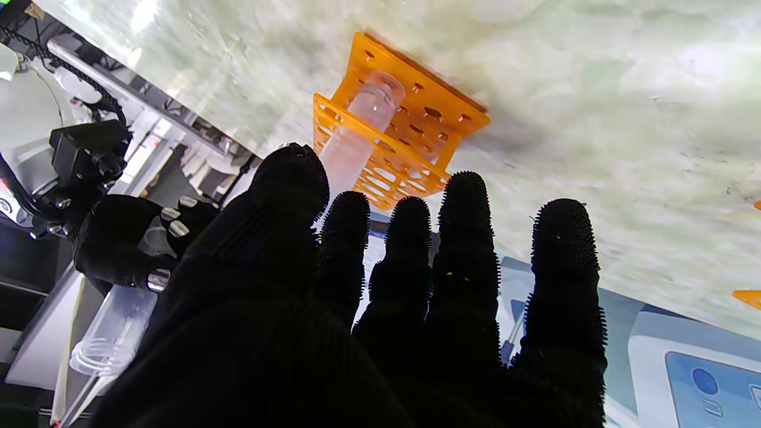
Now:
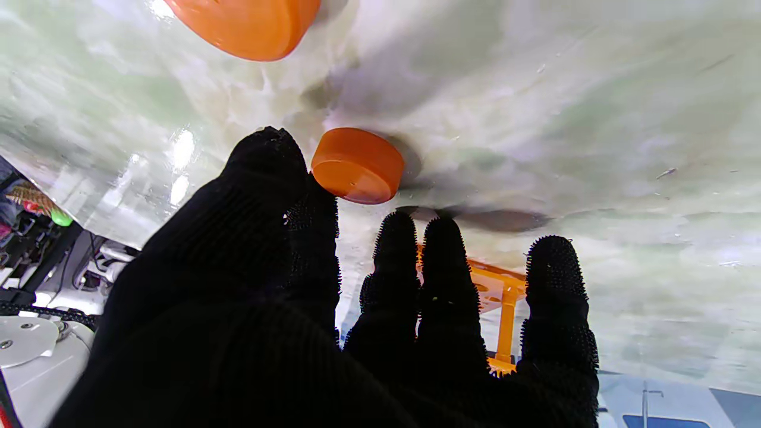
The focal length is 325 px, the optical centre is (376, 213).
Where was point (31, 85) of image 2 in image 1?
out of view
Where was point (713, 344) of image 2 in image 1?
[611, 226]
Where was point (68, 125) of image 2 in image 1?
out of view
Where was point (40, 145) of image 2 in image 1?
out of view
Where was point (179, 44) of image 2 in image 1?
out of view
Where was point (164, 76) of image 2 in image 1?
out of view
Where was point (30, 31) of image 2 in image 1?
out of view
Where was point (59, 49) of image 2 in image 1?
out of view
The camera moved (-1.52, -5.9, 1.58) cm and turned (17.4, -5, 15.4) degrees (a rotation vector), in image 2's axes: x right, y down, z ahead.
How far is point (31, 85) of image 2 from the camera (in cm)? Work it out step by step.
Match in image 1: out of view, so can't triangulate
Depth by eye ~ 16.0 cm
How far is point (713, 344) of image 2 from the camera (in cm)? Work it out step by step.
Match in image 1: (611, 226)
Lens distortion: small
Corrected for the turn = (611, 226) rotated by (-17.4, 5, -15.4) degrees = (673, 257)
Shift in y = 257 - 344 = -87 px
Pixels from centre = 257 - 213 = 44 px
Depth = (focal length * move down - pixels from centre * move ahead) / shift = (325 * (-5.9) - 44 * 1.58) / (-87) = (-1917.5 - 69.52) / (-87) = -1987.02 / (-87) = 22.8 cm
